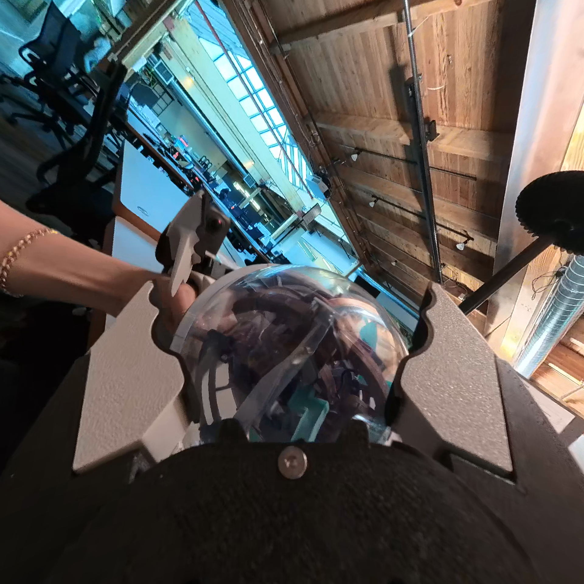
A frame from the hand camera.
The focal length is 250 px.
the surface at column 149, row 328 distance to camera - 8.8 cm
the surface at column 345, row 362 distance from the surface at column 478, row 543 - 9.5 cm
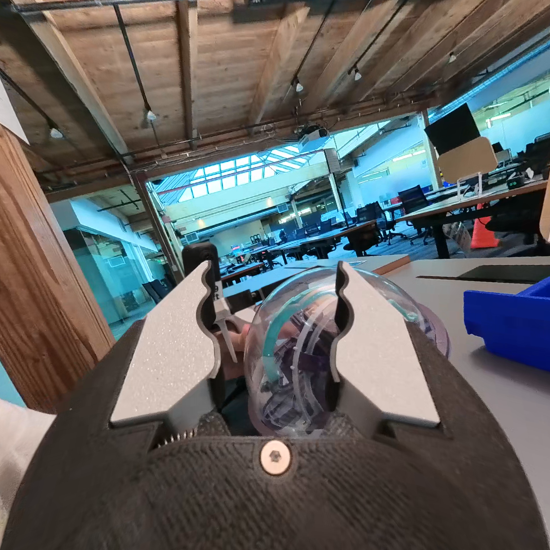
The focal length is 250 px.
the surface at column 448, row 123 distance to camera - 169.3 cm
the surface at column 327, row 4 distance from the surface at column 448, row 123 - 281.4 cm
